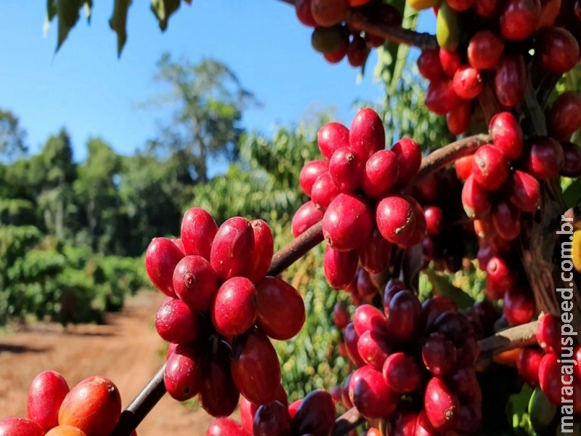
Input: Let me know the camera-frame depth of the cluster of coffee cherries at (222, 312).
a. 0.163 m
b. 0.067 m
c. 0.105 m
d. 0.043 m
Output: a.
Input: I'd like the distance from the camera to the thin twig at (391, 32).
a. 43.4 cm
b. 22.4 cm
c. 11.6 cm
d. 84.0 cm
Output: b.
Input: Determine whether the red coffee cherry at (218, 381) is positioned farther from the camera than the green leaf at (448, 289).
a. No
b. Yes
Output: a.
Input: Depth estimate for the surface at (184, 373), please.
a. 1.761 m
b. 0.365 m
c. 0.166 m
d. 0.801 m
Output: c.
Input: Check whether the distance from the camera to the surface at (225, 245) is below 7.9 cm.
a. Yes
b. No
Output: b.
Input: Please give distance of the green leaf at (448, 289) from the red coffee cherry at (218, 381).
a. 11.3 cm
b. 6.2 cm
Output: a.
